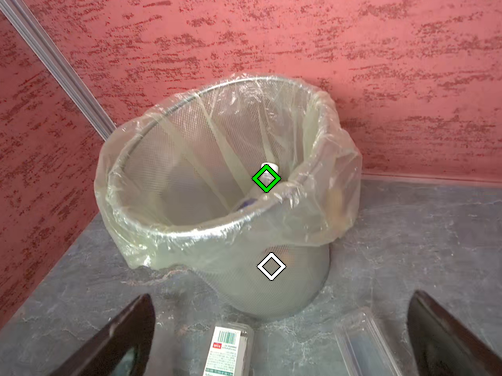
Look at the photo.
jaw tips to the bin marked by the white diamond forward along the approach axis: 0.172 m
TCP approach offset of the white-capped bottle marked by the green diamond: 0.358 m
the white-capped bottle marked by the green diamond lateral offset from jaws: left: 0.015 m
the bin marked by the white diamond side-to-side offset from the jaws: left: 0.004 m
